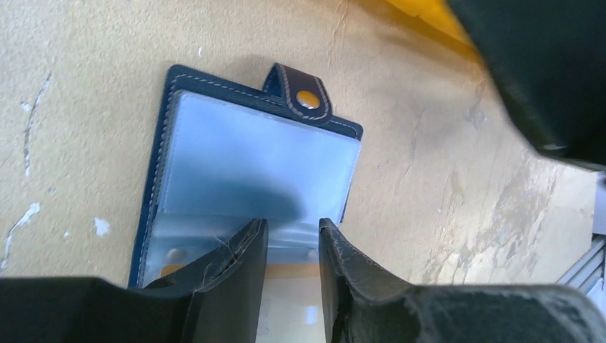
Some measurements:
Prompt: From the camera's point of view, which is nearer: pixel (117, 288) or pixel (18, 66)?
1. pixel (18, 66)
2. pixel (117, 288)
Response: 2

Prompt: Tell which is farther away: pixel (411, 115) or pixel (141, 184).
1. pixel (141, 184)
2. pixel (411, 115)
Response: 2

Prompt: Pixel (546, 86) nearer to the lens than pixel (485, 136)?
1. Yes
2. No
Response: 1

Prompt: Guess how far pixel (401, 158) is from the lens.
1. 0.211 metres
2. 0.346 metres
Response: 1

